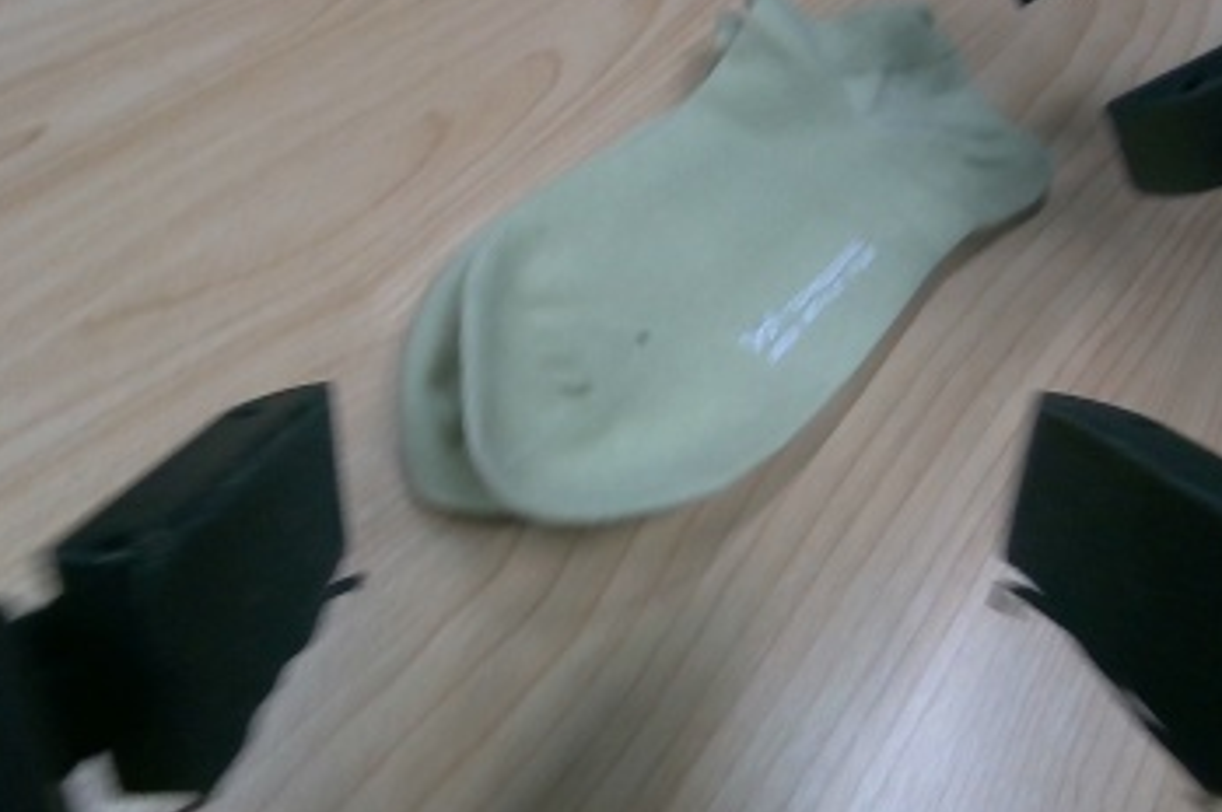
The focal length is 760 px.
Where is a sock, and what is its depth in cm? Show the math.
Pixel: (649, 320)
Endpoints: (593, 163), (814, 416)
Size in pixels = √((814 - 593)² + (416 - 163)²) = 336 px
Physical size ≈ 8.2 cm
Depth = focal length × physical size / size in pixels = 760 × 8.2 / 336 = 18.5 cm
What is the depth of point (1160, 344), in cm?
19.3
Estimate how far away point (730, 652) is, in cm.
14.1
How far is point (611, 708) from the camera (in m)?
0.133
